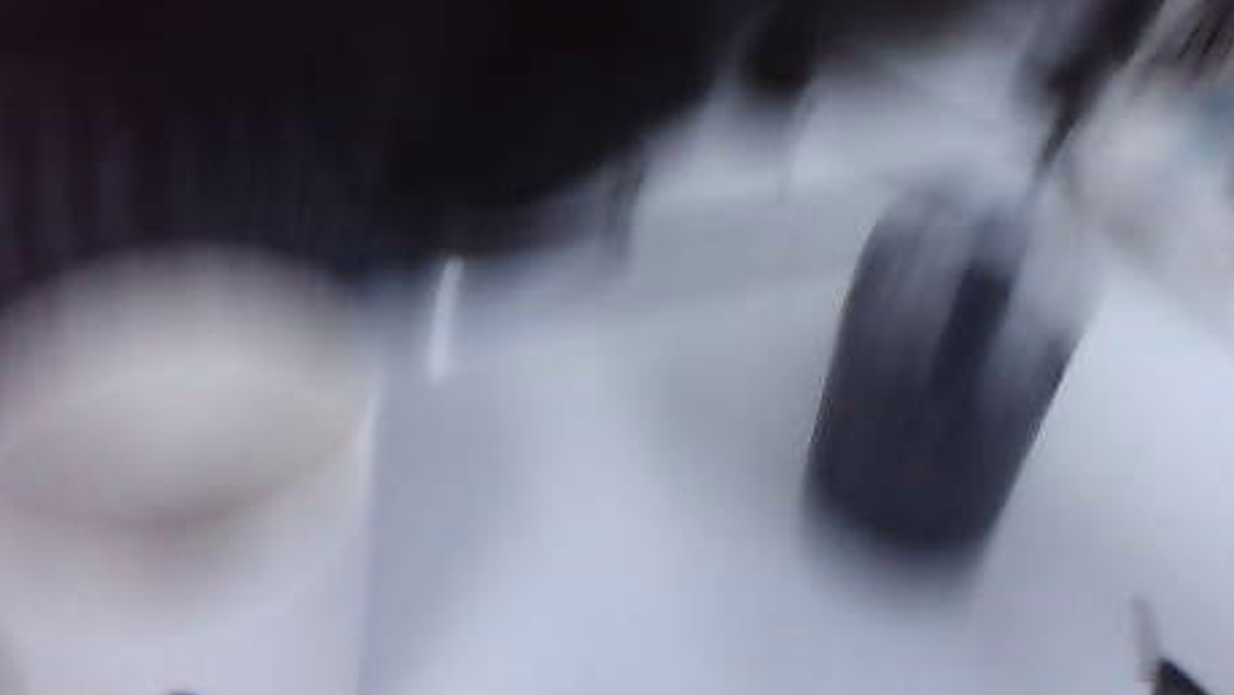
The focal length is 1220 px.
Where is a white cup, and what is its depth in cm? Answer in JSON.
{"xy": [163, 472], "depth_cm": 31.6}
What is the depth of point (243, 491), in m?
0.326
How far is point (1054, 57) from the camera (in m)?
0.733
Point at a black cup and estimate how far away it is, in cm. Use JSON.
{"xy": [944, 391], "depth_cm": 36.1}
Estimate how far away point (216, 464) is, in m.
0.321
